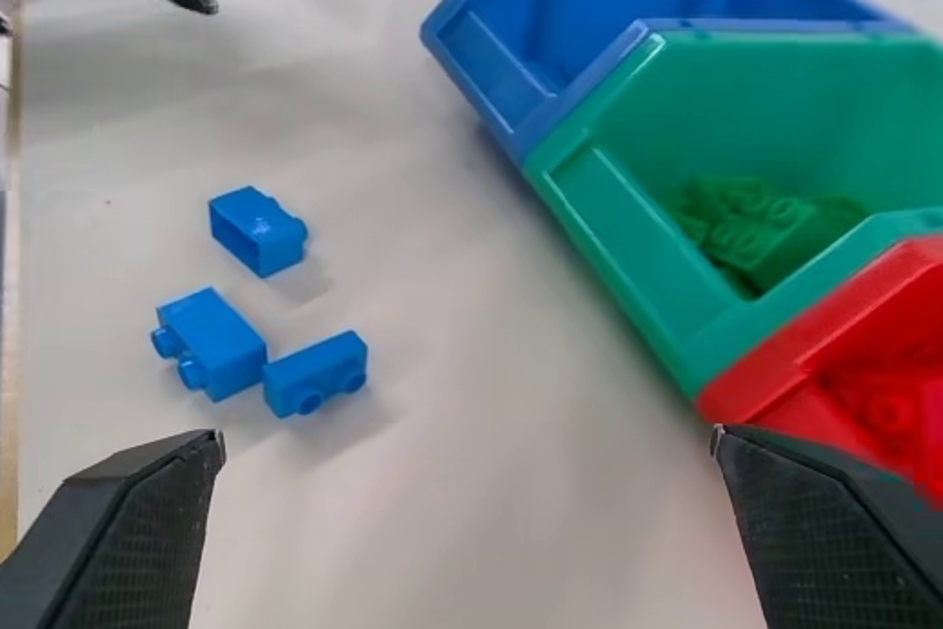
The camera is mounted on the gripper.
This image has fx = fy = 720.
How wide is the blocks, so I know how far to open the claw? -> 0.026 m.
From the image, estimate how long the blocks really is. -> 0.036 m.
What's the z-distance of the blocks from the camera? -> 0.250 m.
